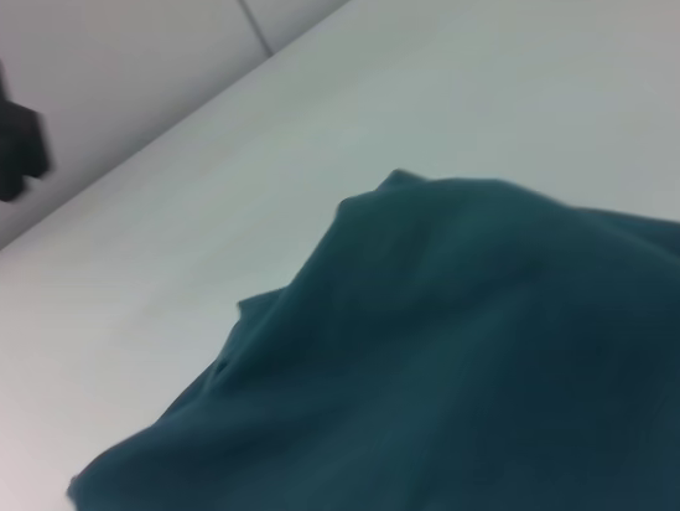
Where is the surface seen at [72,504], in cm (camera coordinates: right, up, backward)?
(-12.3, -11.5, -35.5)

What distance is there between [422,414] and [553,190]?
0.456ft

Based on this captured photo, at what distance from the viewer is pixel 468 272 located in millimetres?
310

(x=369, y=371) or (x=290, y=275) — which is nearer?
(x=369, y=371)

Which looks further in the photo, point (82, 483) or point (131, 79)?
point (131, 79)

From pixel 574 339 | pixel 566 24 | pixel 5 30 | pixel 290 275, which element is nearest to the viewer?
pixel 574 339

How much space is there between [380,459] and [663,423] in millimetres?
98

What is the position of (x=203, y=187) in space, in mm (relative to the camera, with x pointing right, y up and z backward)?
(-99, 49, -548)

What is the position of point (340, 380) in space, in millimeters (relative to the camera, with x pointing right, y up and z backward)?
(0, -53, -316)

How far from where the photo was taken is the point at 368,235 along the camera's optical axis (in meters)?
0.34

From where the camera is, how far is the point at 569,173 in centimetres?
36.2

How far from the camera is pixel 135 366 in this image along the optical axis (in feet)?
1.36

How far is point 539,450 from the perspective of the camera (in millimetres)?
248

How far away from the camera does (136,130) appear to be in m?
0.68

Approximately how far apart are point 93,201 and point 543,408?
46.9 cm

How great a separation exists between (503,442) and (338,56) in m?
0.43

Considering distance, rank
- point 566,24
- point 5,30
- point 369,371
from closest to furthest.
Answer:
1. point 369,371
2. point 566,24
3. point 5,30

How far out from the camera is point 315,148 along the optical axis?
51.3cm

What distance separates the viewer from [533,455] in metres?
0.25

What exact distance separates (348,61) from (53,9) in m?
0.24

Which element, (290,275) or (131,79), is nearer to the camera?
(290,275)

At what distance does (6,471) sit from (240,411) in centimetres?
15.7

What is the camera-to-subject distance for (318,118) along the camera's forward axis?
54.5 centimetres
